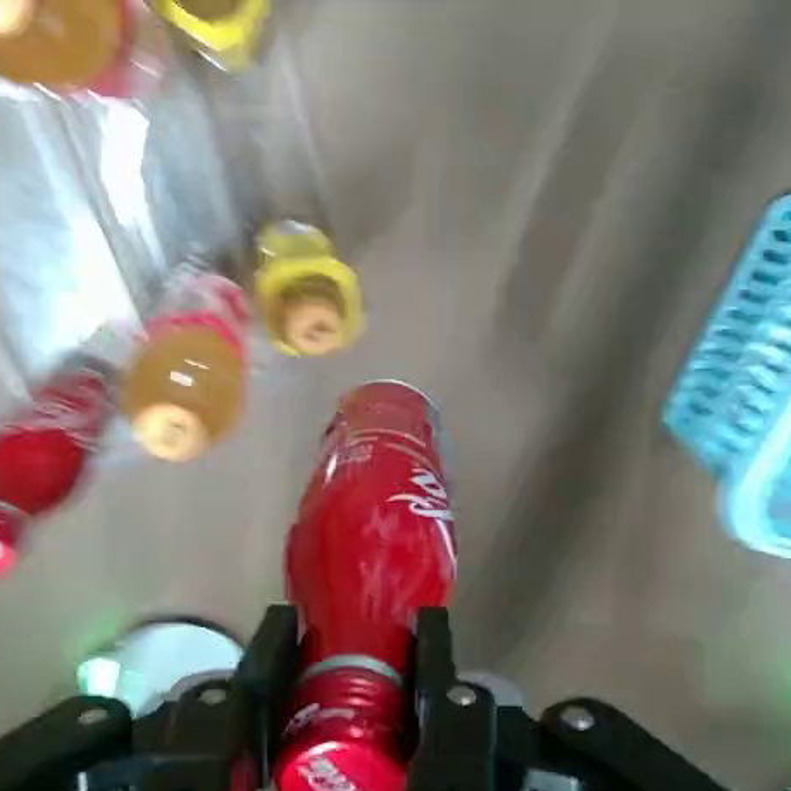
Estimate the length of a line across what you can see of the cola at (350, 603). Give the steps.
Actual size ≈ 3.5 cm
Opposite edges: (289, 601), (443, 608)
Apparent size = √((443 − 289)² + (608 − 601)²) = 154 px
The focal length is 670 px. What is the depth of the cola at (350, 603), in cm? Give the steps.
Distance from the camera = focal length × actual size ÷ apparent size = 670 × 3.5 ÷ 154 = 15.2 cm
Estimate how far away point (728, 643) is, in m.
0.864
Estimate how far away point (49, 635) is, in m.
0.681
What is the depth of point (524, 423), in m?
0.676
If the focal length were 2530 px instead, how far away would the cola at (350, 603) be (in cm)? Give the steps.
Distance from the camera = focal length × actual size ÷ apparent size = 2530 × 3.5 ÷ 154 = 57.5 cm
